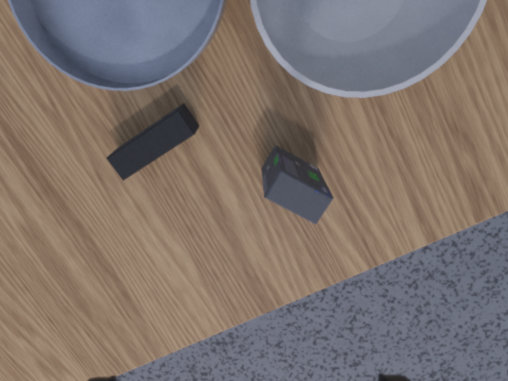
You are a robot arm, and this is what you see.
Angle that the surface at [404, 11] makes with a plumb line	52°
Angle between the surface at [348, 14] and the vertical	90°
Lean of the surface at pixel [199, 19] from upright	90°
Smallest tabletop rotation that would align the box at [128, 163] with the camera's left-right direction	32°
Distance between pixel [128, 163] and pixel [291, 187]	99 mm
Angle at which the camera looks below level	71°
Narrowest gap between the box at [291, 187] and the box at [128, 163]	48 mm
